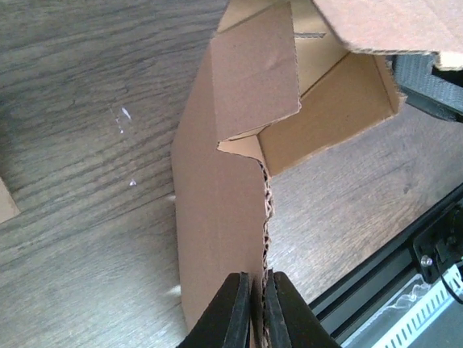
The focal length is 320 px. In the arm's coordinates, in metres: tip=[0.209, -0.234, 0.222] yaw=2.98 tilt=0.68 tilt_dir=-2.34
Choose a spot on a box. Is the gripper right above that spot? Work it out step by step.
Box: pixel (294, 79)
Going straight down, the gripper lands at: (257, 290)
Gap right in the picture ≈ 0.014 m
Gap up in the picture ≈ 0.068 m
Picture right, in the arm's axes = (cos(yaw), sin(yaw)) = (cos(2.98), sin(2.98)) = (-0.987, 0.161)
Picture up, in the arm's axes = (-sin(yaw), cos(yaw)) = (-0.161, -0.987)
Move = gap right · picture right + gap up · picture up = 0.014 · (-0.987, 0.161) + 0.068 · (-0.161, -0.987) = (-0.025, -0.065) m
New position = tip + move = (0.209, -0.234) + (-0.025, -0.065) = (0.184, -0.299) m
Length of the move = √((-0.025)² + (-0.065)²) = 0.070 m
Lined up (within 0.02 m)? 0.070 ≥ 0.02, so no
